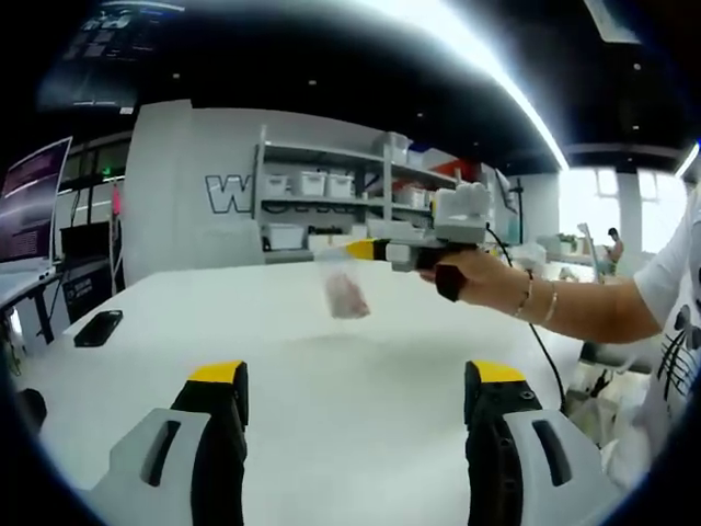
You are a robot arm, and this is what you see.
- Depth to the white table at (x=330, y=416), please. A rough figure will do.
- Around 18 cm.
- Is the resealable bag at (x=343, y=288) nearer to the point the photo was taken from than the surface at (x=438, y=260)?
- no
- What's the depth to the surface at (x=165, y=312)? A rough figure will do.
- 38 cm from the camera.
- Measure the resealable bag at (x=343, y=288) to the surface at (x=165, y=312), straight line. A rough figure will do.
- Just about 41 cm.
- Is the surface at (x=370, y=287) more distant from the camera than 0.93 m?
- no
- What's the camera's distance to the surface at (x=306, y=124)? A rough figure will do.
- I'd say 286 cm.
